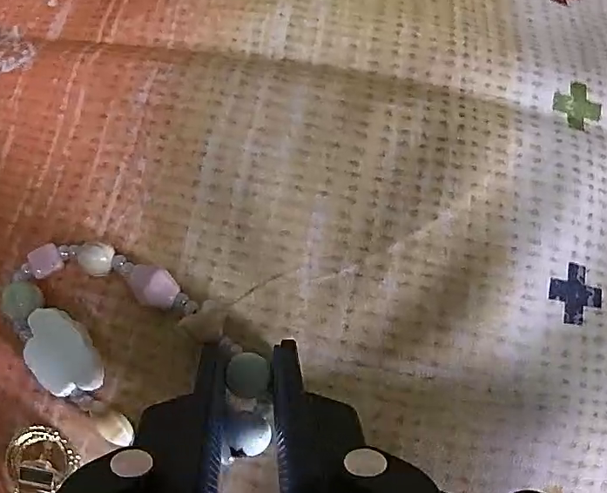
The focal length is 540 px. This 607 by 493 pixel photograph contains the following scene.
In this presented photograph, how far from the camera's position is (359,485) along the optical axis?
7.5 cm

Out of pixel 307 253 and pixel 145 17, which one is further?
pixel 145 17

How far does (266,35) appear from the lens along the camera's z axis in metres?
0.151

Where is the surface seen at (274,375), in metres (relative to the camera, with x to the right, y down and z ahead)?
(-0.006, 0.027, 0.108)

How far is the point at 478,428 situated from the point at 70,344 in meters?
0.096

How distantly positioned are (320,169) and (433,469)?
0.078 metres

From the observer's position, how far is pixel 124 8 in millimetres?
157

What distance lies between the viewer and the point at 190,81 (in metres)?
0.145

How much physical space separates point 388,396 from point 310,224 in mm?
45

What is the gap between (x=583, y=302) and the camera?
123 millimetres

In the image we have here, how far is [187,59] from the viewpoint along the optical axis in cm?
14.8

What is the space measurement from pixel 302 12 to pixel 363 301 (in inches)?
3.58

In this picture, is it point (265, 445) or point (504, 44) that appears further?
point (504, 44)

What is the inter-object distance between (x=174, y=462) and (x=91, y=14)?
0.477ft

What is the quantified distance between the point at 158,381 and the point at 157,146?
62mm

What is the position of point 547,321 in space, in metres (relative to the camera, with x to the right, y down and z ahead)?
(0.060, 0.019, 0.122)

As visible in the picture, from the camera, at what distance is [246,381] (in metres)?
0.116

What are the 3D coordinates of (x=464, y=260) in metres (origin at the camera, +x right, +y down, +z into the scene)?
(0.039, 0.004, 0.127)

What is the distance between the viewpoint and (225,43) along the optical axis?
15.0 centimetres

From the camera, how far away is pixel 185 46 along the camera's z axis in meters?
0.151

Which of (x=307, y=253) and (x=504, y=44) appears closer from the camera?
(x=307, y=253)
